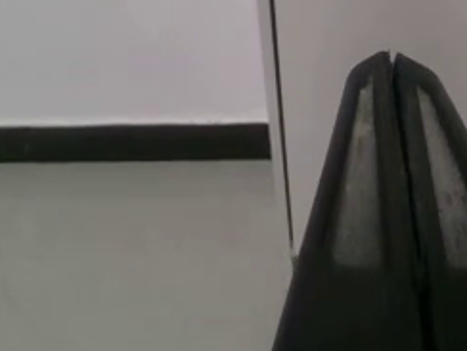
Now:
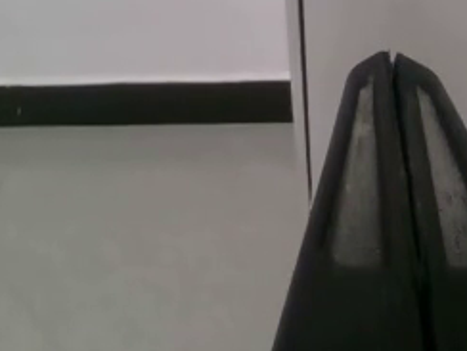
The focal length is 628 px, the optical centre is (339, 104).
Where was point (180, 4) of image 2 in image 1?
[175, 56]
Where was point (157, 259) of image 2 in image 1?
[153, 292]
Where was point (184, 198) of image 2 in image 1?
[178, 234]
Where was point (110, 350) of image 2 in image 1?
out of view
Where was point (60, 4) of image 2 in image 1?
[64, 56]
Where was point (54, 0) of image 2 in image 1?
[59, 52]
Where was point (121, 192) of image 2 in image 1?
[120, 227]
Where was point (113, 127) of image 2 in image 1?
[113, 164]
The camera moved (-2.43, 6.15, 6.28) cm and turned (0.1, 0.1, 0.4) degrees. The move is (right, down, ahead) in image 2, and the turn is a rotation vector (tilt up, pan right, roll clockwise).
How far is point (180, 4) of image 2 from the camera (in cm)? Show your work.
In image 1: (175, 56)
Lens distortion: small
With the camera's turn undone = (175, 56) rotated by (-0.1, -0.1, -0.4) degrees = (174, 58)
Shift in y = 58 - 4 = 54 px
Pixels from centre = 58 - 104 = -46 px
Depth = (focal length · move down - pixels from centre · move ahead) / shift = (628 · 6.15 - (-46) · 6.28) / 54 = (3862.2 - (-288.88)) / 54 = 4151.08 / 54 = 76.9 cm
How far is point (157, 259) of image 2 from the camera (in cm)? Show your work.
In image 1: (153, 292)
Lens distortion: small
With the camera's turn undone = (153, 292) rotated by (-0.1, -0.1, -0.4) degrees = (153, 295)
Shift in y = 295 - 259 = 36 px
Pixels from centre = 295 - 104 = 191 px
Depth = (focal length · move down - pixels from centre · move ahead) / shift = (628 · 6.15 - 191 · 6.28) / 36 = (3862.2 - 1199.48) / 36 = 2662.72 / 36 = 74.0 cm
